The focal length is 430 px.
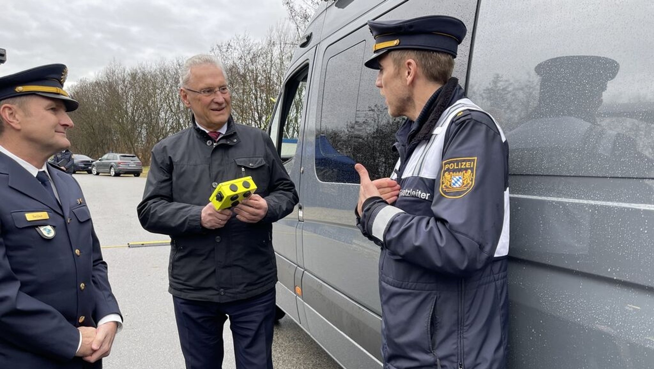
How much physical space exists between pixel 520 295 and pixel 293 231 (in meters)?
2.02

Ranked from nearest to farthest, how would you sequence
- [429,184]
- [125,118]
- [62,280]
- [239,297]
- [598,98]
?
[598,98], [429,184], [62,280], [239,297], [125,118]

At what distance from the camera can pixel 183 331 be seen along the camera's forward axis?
85.4 inches

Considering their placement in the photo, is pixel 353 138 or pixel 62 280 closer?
pixel 62 280

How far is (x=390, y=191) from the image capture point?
1396 mm

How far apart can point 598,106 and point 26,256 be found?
5.84 feet

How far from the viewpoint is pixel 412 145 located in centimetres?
136

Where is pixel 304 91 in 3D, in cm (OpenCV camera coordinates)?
(-17, -70, 324)

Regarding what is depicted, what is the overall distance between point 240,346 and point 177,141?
42.6 inches

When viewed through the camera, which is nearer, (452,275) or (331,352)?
(452,275)

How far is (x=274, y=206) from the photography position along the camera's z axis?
2.13 meters

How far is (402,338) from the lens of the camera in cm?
126

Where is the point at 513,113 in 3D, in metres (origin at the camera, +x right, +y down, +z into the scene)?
(0.57, -0.22, 1.31)

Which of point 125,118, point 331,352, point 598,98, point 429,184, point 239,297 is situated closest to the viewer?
point 598,98

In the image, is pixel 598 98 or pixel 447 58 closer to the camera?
pixel 598 98

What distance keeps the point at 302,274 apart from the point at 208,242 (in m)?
1.04

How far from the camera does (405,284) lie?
1270 millimetres

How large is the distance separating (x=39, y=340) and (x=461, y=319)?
4.39 feet

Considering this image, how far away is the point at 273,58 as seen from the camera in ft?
61.6

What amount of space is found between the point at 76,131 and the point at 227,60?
26851 millimetres

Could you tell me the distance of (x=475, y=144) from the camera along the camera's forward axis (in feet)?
3.78

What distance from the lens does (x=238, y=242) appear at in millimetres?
2098

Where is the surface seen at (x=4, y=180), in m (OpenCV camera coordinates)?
(-1.11, -0.01, 1.47)
